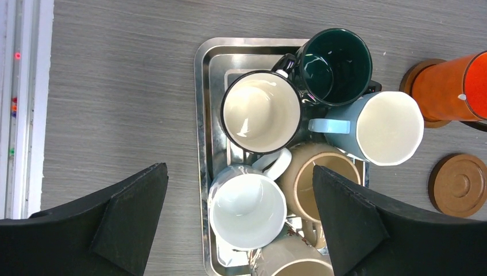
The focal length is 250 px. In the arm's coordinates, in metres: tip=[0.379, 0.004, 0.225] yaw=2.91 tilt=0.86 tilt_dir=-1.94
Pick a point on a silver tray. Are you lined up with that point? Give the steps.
Silver tray: at (228, 57)
Spot straight below the gripper: (217, 149)
Gap right in the image ~ 0.015 m
Gap up in the image ~ 0.129 m
Image right, in the arm's axes = (cos(yaw), sin(yaw)) = (cos(2.91), sin(2.91)) = (-0.973, 0.230)
Image up, in the arm's axes = (-sin(yaw), cos(yaw)) = (-0.230, -0.973)
Move = gap right * image right + gap up * image up = 0.015 * (-0.973, 0.230) + 0.129 * (-0.230, -0.973) = (-0.044, -0.122) m
New position = tip + move = (0.379, 0.004) + (-0.044, -0.122) = (0.335, -0.118) m
Distance to move = sqrt((-0.044)**2 + (-0.122)**2) = 0.130 m
Lined up (within 0.02 m)? 0.130 >= 0.02, so no
